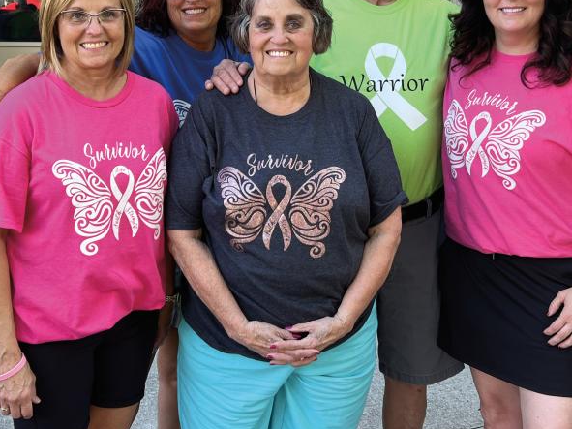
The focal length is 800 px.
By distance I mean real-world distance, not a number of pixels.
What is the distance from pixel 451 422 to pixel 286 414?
56.6 inches

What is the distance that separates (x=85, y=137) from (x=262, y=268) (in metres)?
0.59

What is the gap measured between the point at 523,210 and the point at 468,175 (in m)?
0.20

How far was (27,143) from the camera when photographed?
2059 mm

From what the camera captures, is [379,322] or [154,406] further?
[154,406]

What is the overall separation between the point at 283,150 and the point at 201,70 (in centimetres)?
59

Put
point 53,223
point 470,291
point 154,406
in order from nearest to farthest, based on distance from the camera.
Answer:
point 53,223
point 470,291
point 154,406

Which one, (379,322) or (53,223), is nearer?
(53,223)

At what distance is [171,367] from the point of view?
291cm

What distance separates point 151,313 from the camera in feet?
7.93

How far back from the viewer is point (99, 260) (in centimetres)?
214

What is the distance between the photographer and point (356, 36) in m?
2.62

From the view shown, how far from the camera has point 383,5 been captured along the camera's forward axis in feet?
8.68

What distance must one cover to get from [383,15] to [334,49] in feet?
0.64

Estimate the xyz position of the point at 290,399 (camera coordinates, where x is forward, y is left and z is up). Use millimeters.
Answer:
(2388, -14, -549)

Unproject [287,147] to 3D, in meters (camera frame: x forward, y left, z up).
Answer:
(2.22, -0.01, 0.18)

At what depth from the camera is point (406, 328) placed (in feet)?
9.20

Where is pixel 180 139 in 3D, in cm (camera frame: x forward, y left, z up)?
(227, 30, 21)

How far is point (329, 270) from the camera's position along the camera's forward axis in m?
2.25

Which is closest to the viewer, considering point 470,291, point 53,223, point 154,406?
point 53,223

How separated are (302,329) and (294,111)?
0.61m

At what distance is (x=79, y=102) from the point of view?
2.15 meters

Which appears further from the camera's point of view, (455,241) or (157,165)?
(455,241)
